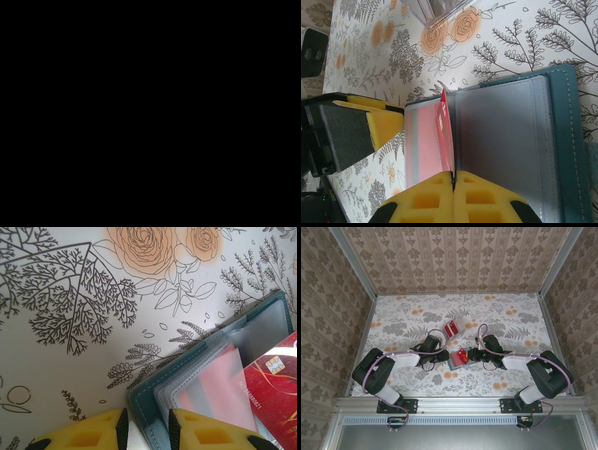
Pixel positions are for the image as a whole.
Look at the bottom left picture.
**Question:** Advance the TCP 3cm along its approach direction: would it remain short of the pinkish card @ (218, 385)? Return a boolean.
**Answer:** false

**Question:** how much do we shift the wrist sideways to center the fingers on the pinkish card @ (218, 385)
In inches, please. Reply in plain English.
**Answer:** The off-center distance of the pinkish card @ (218, 385) from the gripper centerline is 1.5in to the right.

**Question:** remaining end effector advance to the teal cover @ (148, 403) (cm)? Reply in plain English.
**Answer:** To be level with the teal cover @ (148, 403), the gripper must still advance 0.6cm.

